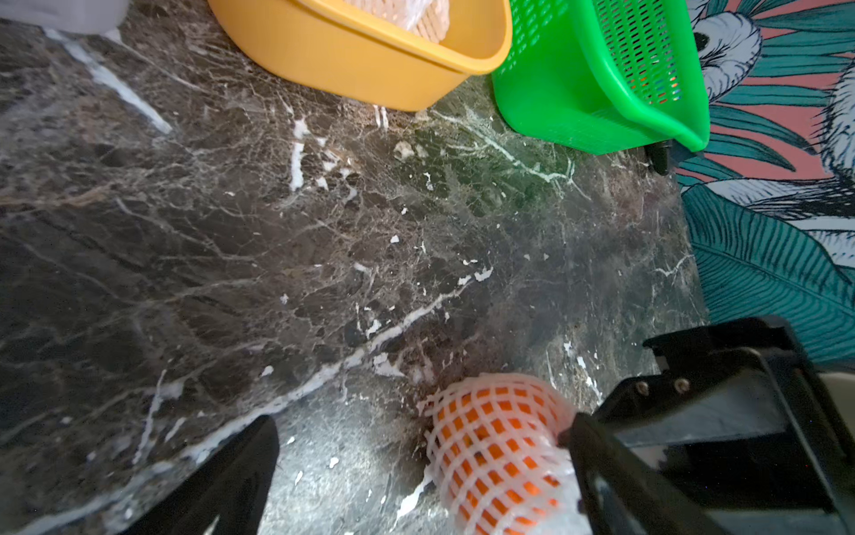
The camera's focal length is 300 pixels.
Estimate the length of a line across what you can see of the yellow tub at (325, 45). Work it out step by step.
Real size ≈ 13.2 cm
Edge pixels: (247, 55), (506, 55)
Apparent size = 506 − 247 = 259 px
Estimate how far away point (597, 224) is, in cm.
34.6
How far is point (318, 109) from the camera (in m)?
0.171
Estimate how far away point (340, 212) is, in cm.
16.9
